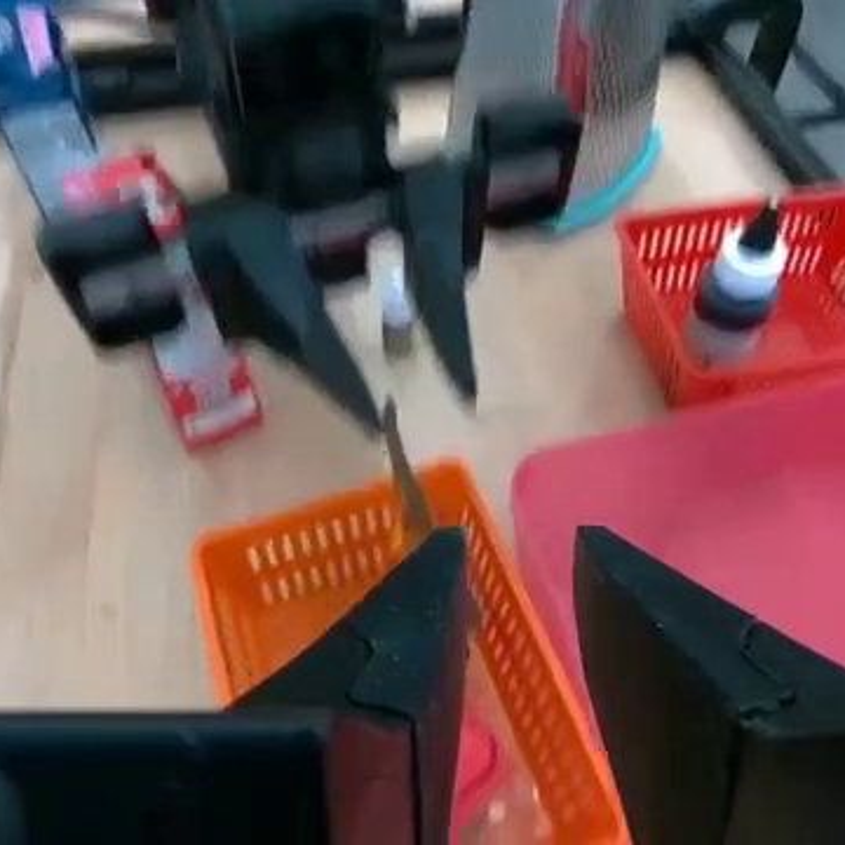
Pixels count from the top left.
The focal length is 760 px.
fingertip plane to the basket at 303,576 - 18.1 cm.
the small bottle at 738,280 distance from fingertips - 25.8 cm.
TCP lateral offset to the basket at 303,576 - Left by 7.0 cm.
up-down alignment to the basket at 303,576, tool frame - Down by 11.6 cm.
